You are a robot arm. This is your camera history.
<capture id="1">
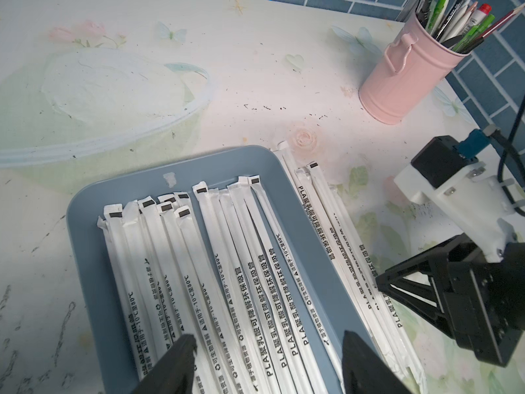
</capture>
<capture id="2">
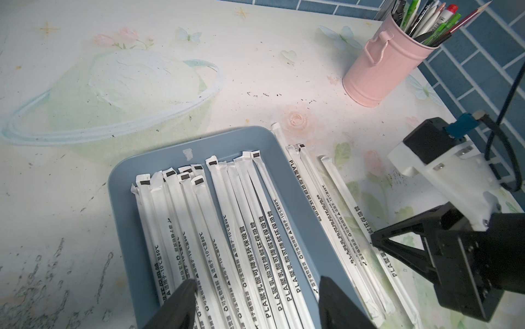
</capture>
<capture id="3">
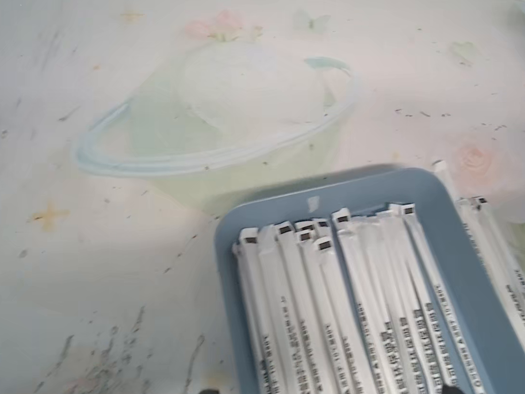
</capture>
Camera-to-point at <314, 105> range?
The point at <314, 105> has a depth from the camera of 32.5 cm.
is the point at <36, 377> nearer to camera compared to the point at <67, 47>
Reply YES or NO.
YES
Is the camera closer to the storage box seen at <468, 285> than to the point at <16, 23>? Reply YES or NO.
YES
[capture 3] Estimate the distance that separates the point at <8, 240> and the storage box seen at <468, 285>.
Going straight from the point at <8, 240> to the storage box seen at <468, 285> covers 34.2 cm.
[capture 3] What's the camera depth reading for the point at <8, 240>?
From the lens, the point at <8, 240> is about 27.3 cm away.
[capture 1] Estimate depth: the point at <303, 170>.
The distance between the lens and the point at <303, 170> is 28.5 cm.
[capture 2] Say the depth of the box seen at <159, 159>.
The box seen at <159, 159> is at a depth of 20.2 cm.
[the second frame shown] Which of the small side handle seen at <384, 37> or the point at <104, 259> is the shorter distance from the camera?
Comparing the small side handle seen at <384, 37> with the point at <104, 259>, the nearer to the camera is the point at <104, 259>.
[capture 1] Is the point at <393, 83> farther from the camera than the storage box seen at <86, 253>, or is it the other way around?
Checking the point at <393, 83> against the storage box seen at <86, 253>, the farther from the camera turns out to be the point at <393, 83>.
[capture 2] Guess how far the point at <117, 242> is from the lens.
Measured from the camera, the point at <117, 242> is 18.9 cm away.
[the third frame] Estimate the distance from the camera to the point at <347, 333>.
The camera is separated from the point at <347, 333> by 21.8 cm.
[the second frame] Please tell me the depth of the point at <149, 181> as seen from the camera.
As far as I can tell, the point at <149, 181> is 20.7 cm from the camera.
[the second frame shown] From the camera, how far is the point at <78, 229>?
The point at <78, 229> is at a depth of 18.6 cm.
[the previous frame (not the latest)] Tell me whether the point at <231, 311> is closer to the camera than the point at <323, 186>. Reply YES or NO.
YES
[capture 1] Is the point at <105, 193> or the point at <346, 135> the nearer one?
Between the point at <105, 193> and the point at <346, 135>, the one more in the foreground is the point at <105, 193>.
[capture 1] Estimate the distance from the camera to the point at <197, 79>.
From where the picture was taken, the point at <197, 79> is about 30.8 cm away.
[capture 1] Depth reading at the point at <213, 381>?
From the lens, the point at <213, 381> is about 16.5 cm away.
